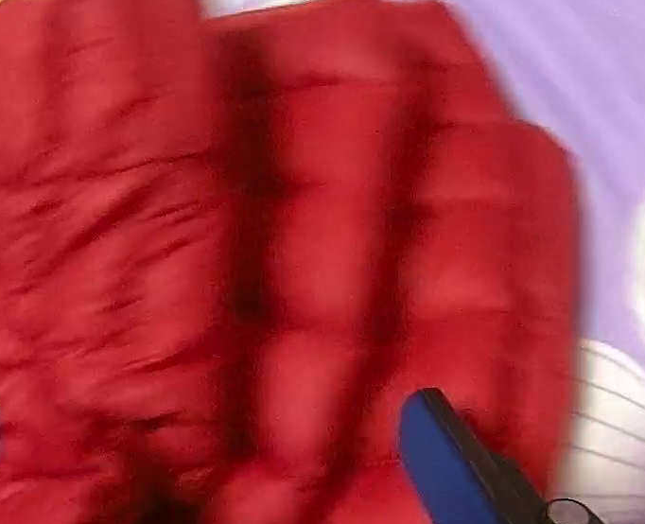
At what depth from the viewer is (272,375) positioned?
143 millimetres

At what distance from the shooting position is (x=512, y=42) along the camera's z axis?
0.287 m

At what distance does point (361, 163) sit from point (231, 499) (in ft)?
0.316

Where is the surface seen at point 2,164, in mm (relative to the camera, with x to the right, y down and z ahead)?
(-92, -29, 149)

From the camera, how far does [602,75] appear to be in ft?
0.810

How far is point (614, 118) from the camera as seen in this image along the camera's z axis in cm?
23.1

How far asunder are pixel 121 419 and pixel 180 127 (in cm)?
7.7

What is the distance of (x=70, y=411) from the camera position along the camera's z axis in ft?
0.417

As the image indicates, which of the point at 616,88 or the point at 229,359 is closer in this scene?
the point at 229,359

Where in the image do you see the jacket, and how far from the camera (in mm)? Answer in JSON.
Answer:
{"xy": [233, 271], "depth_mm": 149}

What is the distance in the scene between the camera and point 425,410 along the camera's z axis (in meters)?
0.104

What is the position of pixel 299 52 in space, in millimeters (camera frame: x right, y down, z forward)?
(-6, -69, 184)

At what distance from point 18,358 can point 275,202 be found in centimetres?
8.4

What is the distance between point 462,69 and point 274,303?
0.119 meters

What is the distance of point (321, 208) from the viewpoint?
161mm

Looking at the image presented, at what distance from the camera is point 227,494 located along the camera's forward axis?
0.431 ft

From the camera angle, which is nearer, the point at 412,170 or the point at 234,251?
the point at 234,251

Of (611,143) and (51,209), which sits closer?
(51,209)
